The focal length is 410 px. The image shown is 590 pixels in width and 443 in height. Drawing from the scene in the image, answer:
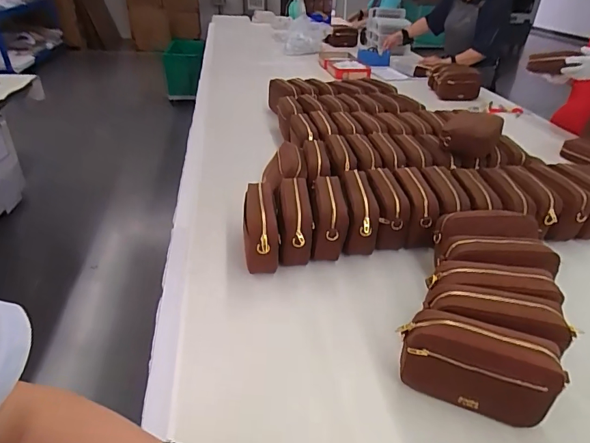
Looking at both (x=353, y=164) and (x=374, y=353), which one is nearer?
(x=374, y=353)

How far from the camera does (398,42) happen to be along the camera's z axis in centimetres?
233.7

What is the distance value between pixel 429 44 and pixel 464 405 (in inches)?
87.99

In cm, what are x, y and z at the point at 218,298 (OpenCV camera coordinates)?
(-14.7, 14.7, 77.8)

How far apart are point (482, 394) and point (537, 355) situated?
8.9cm

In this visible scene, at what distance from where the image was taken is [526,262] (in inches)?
26.56

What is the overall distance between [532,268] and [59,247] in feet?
6.498

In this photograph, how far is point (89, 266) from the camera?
6.283 feet

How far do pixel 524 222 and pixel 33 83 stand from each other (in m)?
2.247

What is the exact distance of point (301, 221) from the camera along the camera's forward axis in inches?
31.08

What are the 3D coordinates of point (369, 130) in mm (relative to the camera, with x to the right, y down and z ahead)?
(215, -265, 1179)

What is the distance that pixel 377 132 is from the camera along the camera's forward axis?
112.8cm

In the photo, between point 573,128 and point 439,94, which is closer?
point 573,128

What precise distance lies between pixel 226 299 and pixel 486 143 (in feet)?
2.351

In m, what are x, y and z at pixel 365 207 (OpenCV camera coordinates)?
(0.140, -0.028, 0.805)

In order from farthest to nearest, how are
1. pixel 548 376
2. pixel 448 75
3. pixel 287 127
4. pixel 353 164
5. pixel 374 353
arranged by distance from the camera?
pixel 448 75, pixel 287 127, pixel 353 164, pixel 374 353, pixel 548 376

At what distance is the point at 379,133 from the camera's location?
112.8cm

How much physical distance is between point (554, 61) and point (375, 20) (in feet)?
4.674

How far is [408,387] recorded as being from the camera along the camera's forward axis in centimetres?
59.3

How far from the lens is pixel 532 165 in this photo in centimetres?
100.7

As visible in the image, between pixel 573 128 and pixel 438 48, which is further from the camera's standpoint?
pixel 438 48

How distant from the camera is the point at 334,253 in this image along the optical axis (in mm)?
827

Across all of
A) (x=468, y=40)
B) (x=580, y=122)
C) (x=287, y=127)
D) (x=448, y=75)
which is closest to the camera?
(x=287, y=127)
